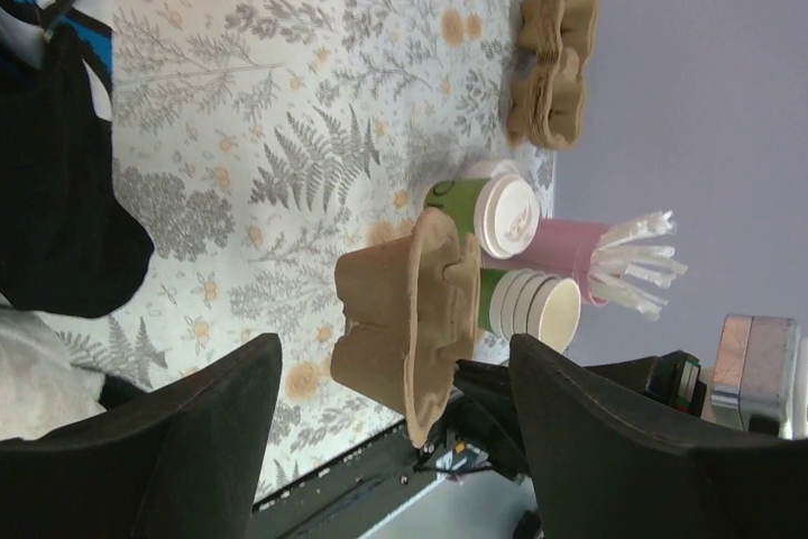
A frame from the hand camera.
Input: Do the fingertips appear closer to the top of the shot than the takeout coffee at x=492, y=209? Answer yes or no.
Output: no
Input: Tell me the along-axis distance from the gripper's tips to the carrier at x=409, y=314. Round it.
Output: 3 centimeters
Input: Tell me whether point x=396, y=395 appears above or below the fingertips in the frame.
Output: below
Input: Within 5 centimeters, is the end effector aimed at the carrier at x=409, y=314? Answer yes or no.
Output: yes
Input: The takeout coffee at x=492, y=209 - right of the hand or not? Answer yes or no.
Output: yes
